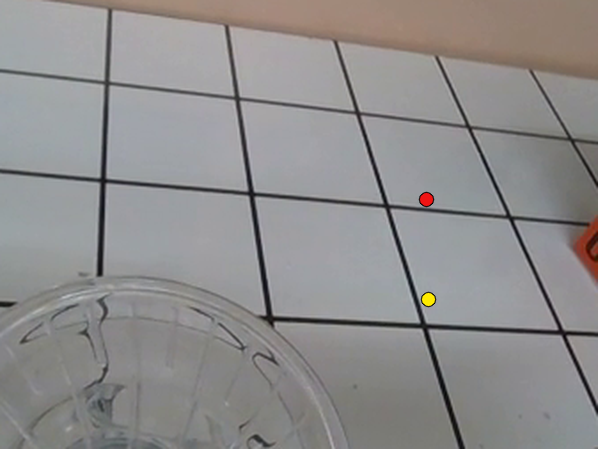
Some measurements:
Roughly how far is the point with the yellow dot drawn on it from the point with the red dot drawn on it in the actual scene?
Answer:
9.3 cm
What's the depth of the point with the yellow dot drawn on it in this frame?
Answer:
46.3 cm
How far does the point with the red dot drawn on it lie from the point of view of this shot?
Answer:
52.7 cm
